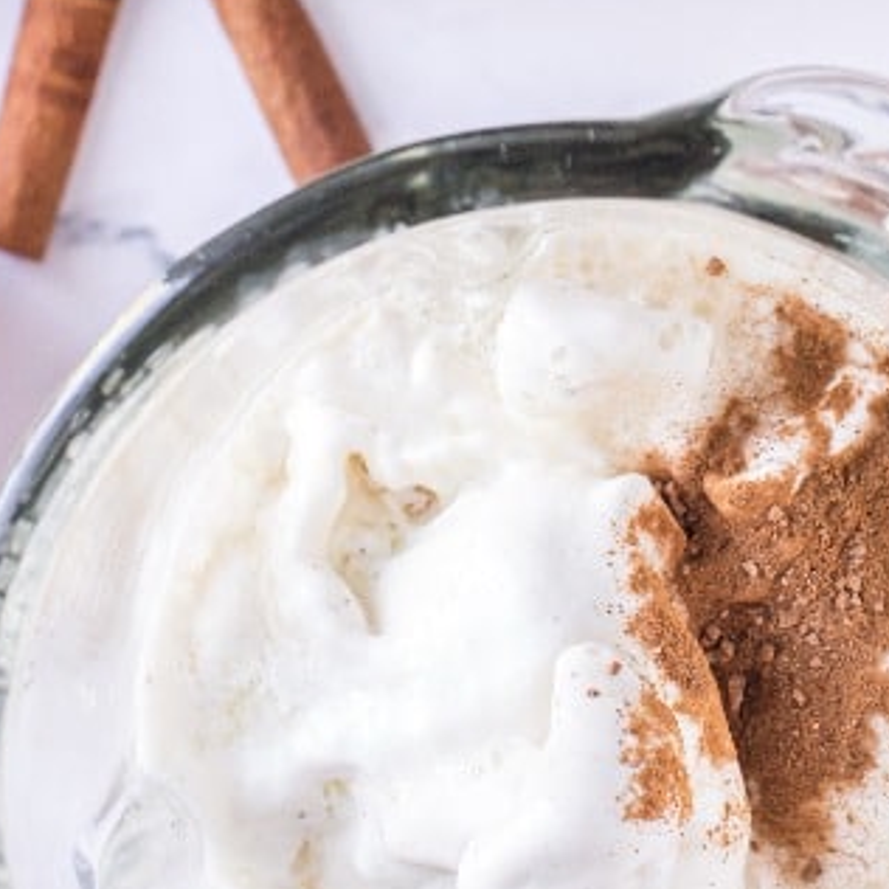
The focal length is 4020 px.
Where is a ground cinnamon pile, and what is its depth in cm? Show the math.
Position in the image: (814, 566)
Opposite edges: (766, 848), (848, 336)
Size in the image = √((848 - 766)² + (848 - 336)²) = 519 px
Physical size ≈ 7.1 cm
Depth = focal length · physical size / size in the image = 4020 · 7.1 / 519 = 55.0 cm
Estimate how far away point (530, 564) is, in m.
0.543
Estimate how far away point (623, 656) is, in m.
0.542
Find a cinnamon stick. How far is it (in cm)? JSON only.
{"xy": [60, 32], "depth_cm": 64.0}
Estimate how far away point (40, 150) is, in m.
0.642
